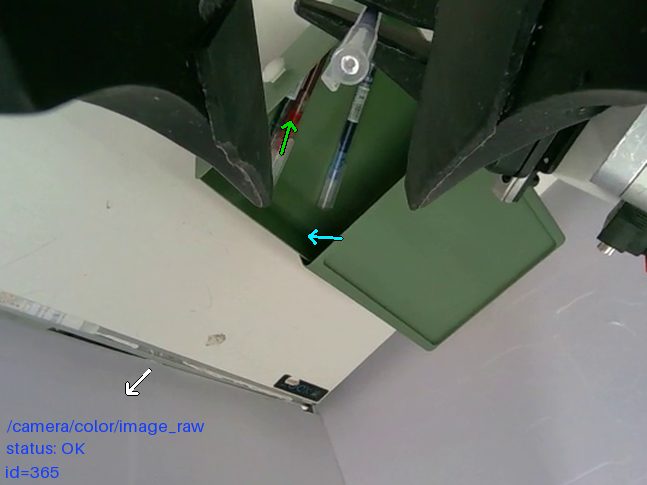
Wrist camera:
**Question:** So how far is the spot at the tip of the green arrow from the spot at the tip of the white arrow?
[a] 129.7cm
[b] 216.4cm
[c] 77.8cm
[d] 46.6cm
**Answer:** [d] 46.6cm

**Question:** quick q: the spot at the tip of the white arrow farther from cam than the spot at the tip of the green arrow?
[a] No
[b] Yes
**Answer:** [b] Yes

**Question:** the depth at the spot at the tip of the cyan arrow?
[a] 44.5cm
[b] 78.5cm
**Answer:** [a] 44.5cm

